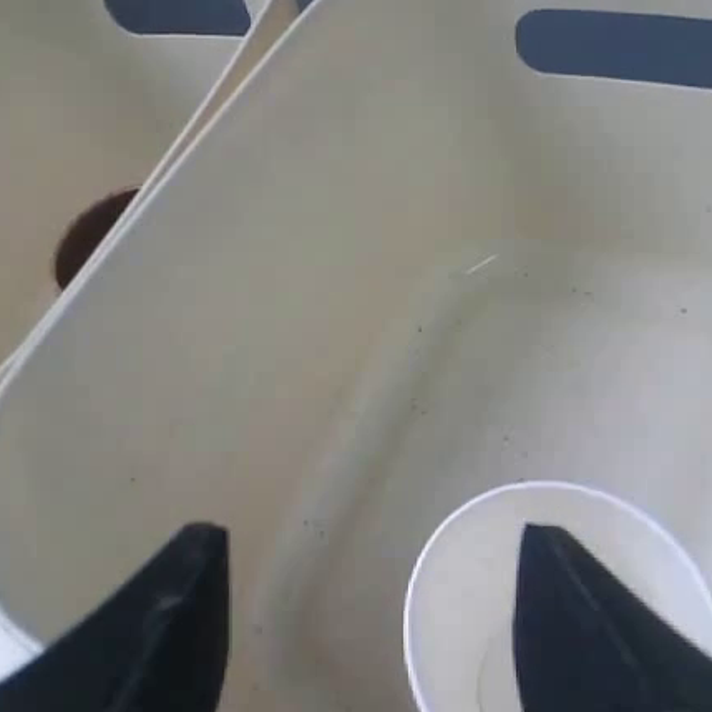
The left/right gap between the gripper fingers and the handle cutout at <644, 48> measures 8.9 centimetres to the right.
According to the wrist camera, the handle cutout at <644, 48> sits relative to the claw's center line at 7.4 centimetres up.
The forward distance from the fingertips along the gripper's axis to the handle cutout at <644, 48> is 18.4 centimetres.
